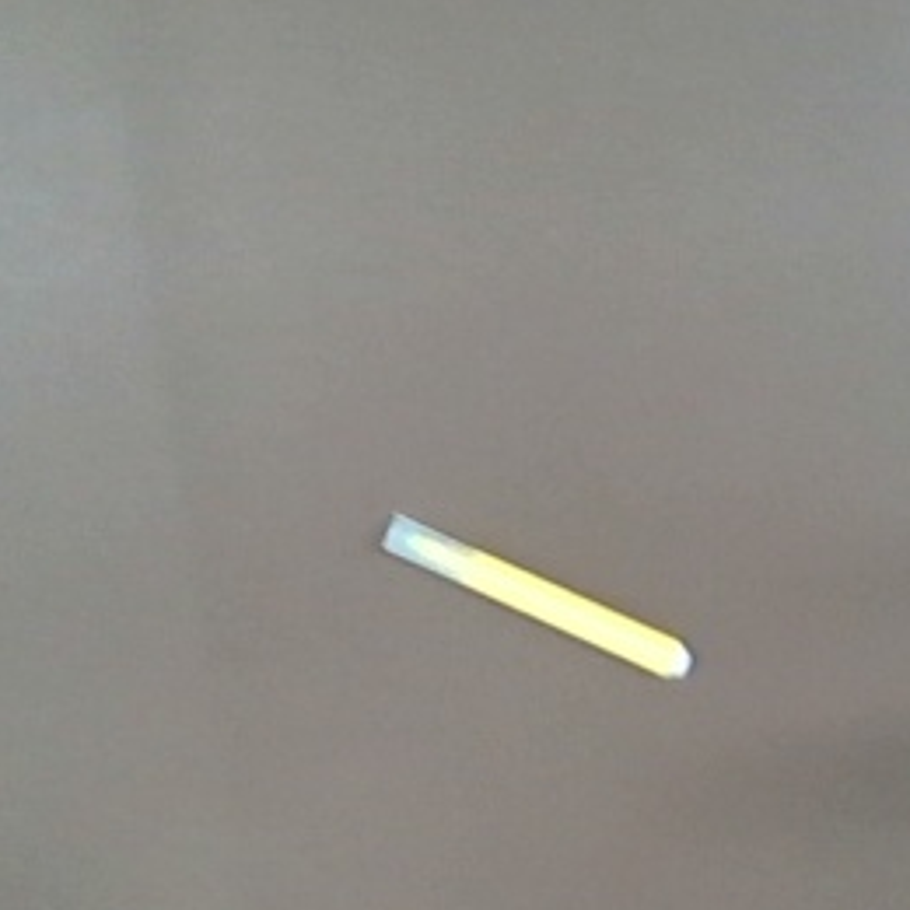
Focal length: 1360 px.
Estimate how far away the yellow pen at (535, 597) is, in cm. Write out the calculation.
Physical size: about 13.7 cm
Edge pixels: (385, 530), (691, 668)
Size in pixels = sqrt((691 - 385)^2 + (668 - 530)^2) = 336 px
Distance = focal length * physical size / size in pixels = 1360 * 13.7 / 336 = 55.5 cm
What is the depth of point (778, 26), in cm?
50.8
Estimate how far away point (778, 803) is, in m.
0.576
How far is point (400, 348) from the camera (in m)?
0.533
